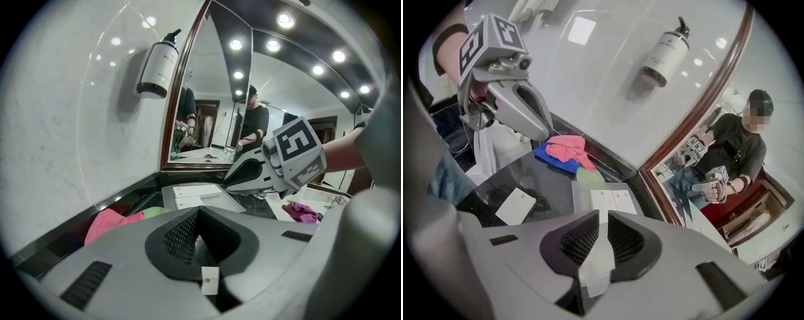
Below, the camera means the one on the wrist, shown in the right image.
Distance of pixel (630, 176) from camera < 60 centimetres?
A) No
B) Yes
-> B
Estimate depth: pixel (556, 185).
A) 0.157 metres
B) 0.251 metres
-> B
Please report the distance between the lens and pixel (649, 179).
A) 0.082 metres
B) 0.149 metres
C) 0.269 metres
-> C
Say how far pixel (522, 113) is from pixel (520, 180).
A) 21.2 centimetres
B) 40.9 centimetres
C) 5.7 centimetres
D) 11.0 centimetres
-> A
